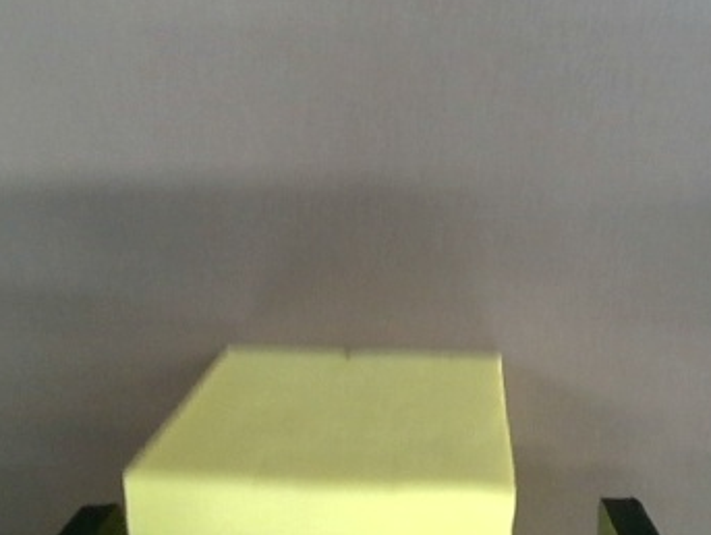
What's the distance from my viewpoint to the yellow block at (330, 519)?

0.121 m from the camera.

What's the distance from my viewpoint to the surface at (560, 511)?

0.183 m from the camera.

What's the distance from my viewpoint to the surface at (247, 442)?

0.136 m from the camera.

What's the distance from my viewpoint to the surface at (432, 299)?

0.176 m from the camera.

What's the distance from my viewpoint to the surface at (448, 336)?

0.177 m from the camera.

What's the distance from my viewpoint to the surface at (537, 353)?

0.175 m from the camera.

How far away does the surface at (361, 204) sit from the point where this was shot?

It's about 0.173 m away.

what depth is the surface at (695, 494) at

Maybe 0.178 m.

